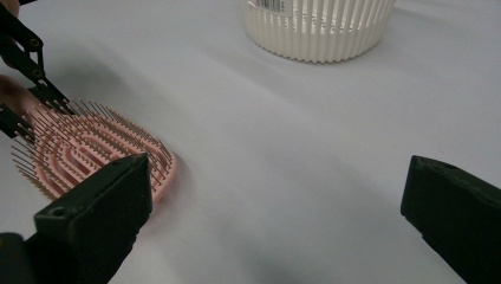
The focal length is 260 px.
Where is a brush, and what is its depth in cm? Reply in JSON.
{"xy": [89, 152], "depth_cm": 18.6}
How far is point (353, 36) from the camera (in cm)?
21.6
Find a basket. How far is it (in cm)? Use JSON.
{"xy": [319, 27], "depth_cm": 20.8}
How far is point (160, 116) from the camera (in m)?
0.221
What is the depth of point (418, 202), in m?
0.084
